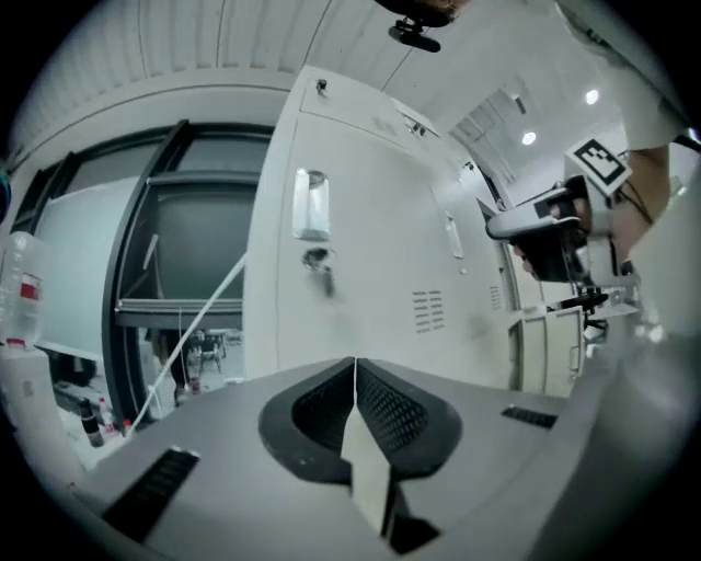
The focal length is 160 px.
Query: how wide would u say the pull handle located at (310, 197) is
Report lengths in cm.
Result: 4.4 cm
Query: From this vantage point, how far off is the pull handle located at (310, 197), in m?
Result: 0.188 m
